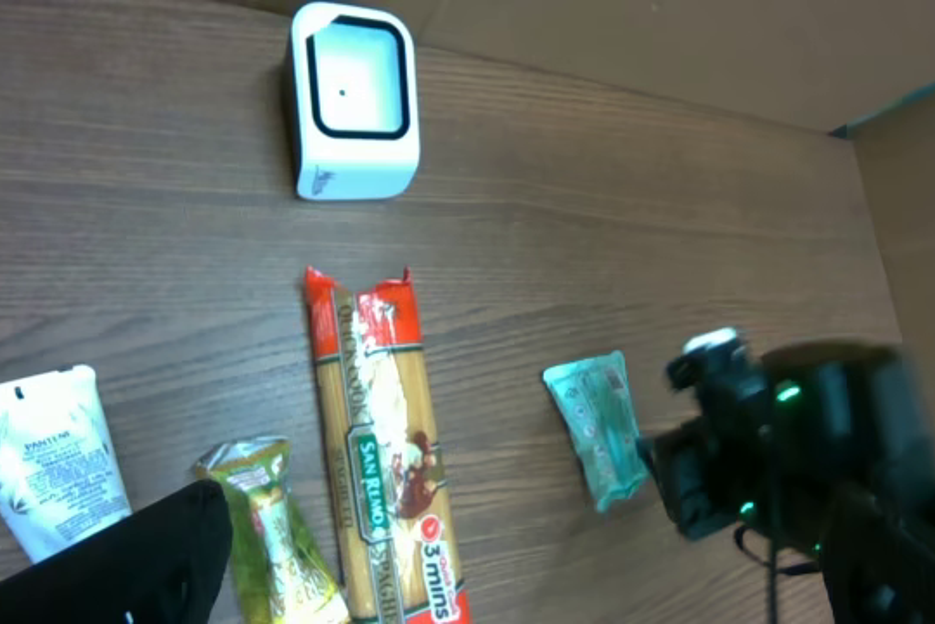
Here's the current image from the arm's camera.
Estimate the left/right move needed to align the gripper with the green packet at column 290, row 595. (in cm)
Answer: left 13.5 cm
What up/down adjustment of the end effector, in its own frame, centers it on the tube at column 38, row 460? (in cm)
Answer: down 13.4 cm
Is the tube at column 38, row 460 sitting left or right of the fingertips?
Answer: left
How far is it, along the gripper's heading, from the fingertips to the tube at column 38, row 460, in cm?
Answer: approximately 16.7 cm
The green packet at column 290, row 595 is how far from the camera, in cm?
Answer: approximately 33.4 cm
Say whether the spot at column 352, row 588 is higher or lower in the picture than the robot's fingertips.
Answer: lower
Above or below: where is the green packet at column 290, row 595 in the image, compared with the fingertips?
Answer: below
